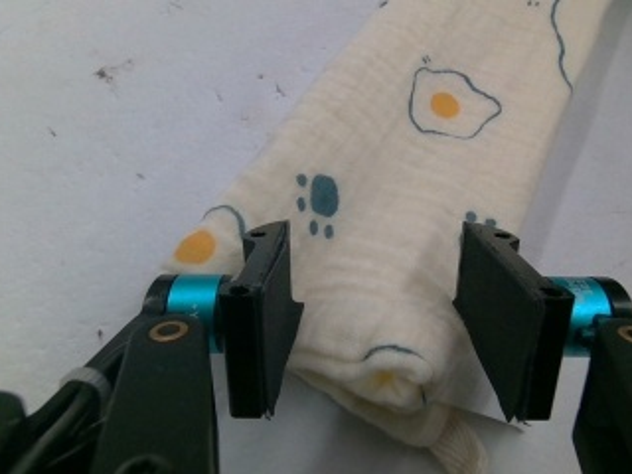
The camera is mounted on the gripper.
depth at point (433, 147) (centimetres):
15.1
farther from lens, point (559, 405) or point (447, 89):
point (447, 89)
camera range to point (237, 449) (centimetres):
10.4
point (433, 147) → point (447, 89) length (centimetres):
2.9
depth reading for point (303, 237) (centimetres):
12.2
